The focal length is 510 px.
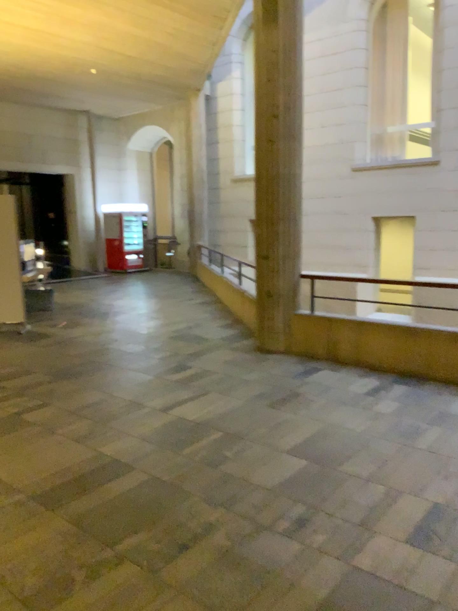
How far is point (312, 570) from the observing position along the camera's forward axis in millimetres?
2254

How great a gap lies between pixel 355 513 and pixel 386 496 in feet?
0.87

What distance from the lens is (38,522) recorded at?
8.64ft

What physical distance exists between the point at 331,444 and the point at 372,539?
1.06 metres

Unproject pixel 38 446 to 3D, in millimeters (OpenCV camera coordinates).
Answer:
(-1317, 1023, 3541)

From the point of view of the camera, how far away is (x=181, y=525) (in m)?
2.61

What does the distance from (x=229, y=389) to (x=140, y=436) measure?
1.19 metres

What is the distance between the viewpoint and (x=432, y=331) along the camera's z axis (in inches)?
192

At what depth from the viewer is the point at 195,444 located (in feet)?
11.7

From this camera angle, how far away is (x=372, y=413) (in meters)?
4.03

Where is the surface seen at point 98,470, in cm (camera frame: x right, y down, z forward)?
(-81, 107, 319)

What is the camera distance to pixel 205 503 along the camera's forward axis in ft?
9.22

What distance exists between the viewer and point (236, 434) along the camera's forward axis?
370cm

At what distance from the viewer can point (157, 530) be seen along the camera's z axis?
257 centimetres

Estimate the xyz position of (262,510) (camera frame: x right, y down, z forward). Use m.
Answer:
(0.18, 1.13, 2.73)

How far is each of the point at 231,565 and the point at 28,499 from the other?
1269 mm
